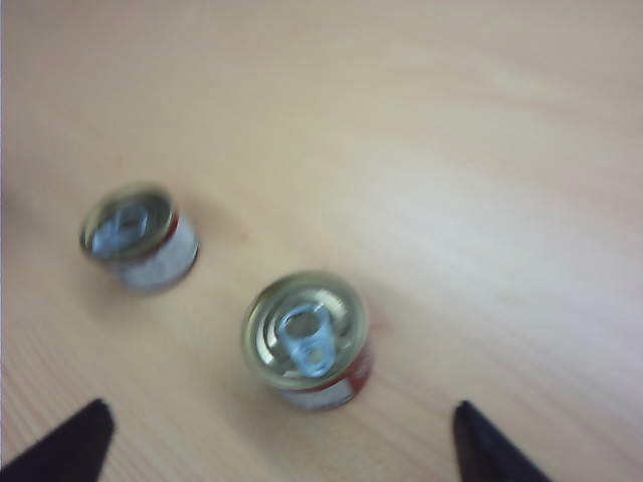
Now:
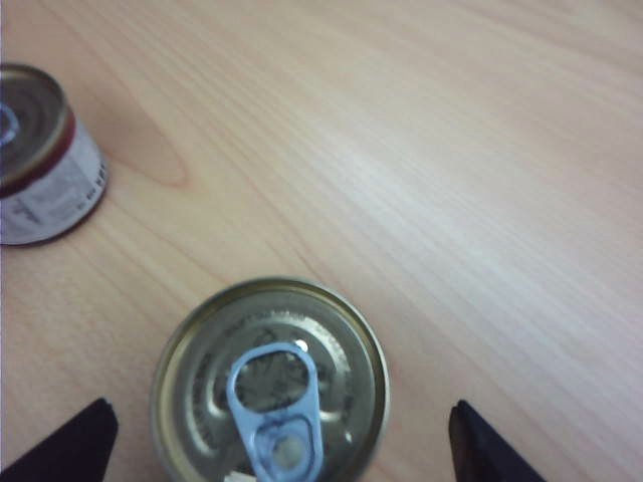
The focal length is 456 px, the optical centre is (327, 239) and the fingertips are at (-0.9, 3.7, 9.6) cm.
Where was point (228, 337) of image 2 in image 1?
[279, 306]
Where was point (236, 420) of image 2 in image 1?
[287, 344]
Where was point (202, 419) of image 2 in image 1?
[269, 346]
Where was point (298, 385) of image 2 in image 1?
[319, 323]
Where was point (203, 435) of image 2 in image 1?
[270, 354]
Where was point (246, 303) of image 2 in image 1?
[286, 288]
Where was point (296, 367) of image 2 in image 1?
[317, 315]
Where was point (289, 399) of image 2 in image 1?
[314, 330]
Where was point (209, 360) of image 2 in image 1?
[269, 318]
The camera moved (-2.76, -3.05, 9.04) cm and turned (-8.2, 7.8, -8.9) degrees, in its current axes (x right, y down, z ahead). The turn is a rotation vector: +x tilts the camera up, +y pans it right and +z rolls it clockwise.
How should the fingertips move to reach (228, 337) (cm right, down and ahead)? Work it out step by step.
In image 1: (279, 306)
Lens distortion: small
With the camera's turn undone = (279, 306) rotated by (8.2, -7.8, 8.9) degrees = (211, 228)
Disparity in y = 228 − 337 = -109 px
Pixels from centre = 228 − 239 = -11 px
Depth = (focal length × move down − pixels from centre × move ahead) / disparity = (456 × (-3.05) − (-11) × 9.04) / (-109) = (-1390.8 − (-99.44)) / (-109) = -1291.36 / (-109) = 11.8 cm
Right of the camera = (x − centre x) × depth / focal length = (228 − 327) × 11.8 / 456 = -2.6 cm
Down from the camera = (y − centre y) × depth / focal length = (337 − 239) × 11.8 / 456 = 2.5 cm
From the fingertips = (right, down, depth) − fingertips = (-2.6, 2.5, 11.8) − (-0.9, 3.7, 9.6) = (-1.7, -1.2, 2.2) cm
Would closing now pinch that exact spot? no
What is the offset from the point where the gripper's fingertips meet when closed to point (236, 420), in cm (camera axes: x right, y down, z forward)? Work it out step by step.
In image 1: (287, 344)
Lens distortion: small
With the camera's turn undone = (287, 344) rotated by (8.2, -7.8, 8.9) degrees = (214, 267)
Disparity in y = 267 − 420 = -153 px
Pixels from centre = 267 − 239 = 28 px
Depth = (focal length × move down − pixels from centre × move ahead) / disparity = (456 × (-3.05) − 28 × 9.04) / (-153) = (-1390.8 − 253.12) / (-153) = -1643.92 / (-153) = 10.7 cm
Right of the camera = (x − centre x) × depth / focal length = (236 − 327) × 10.7 / 456 = -2.1 cm
Down from the camera = (y − centre y) × depth / focal length = (420 − 239) × 10.7 / 456 = 4.2 cm
From the fingertips = (right, down, depth) − fingertips = (-2.1, 4.2, 10.7) − (-0.9, 3.7, 9.6) = (-1.2, 0.5, 1.1) cm
Would closing now pinch that exact spot? maybe
